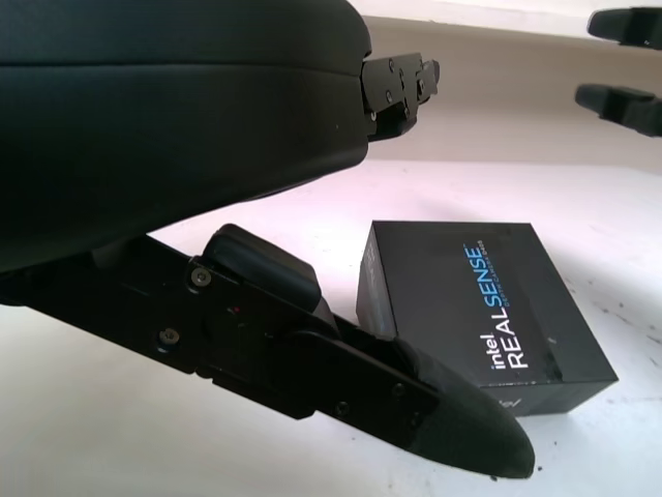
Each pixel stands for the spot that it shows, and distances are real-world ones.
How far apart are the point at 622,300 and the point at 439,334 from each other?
23.0 centimetres

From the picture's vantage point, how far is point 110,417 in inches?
7.21

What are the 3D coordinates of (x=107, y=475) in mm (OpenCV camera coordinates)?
(-91, 93, 163)

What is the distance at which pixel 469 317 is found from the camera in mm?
185

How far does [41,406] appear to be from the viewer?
18.5cm

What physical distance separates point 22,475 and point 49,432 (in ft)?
0.06

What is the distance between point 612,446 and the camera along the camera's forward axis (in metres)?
0.19

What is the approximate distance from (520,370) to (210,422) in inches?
5.45

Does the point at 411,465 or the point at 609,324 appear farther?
the point at 609,324

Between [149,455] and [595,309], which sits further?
[595,309]

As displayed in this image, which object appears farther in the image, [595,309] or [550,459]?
[595,309]

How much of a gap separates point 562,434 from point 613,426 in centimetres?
3.1

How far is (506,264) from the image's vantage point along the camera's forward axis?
0.21 m

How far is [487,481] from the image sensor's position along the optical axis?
170mm

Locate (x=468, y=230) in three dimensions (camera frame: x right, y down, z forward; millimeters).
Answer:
(76, -8, 223)

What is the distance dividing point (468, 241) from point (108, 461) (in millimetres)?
196

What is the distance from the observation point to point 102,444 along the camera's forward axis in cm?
17.3

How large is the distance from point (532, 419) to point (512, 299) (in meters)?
0.06

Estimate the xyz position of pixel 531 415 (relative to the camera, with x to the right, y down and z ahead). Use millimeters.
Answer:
(99, 84, 198)

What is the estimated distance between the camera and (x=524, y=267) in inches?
8.26

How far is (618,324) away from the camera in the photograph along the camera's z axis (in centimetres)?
28.4
